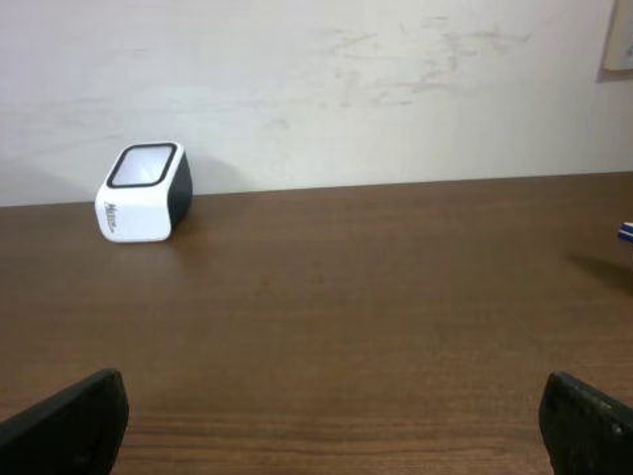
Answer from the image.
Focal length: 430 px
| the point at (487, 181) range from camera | 604 millimetres |
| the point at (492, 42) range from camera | 533 millimetres |
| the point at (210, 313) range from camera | 397 millimetres |
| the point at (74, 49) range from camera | 568 millimetres |
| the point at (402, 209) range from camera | 549 millimetres |
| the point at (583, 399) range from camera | 78 millimetres |
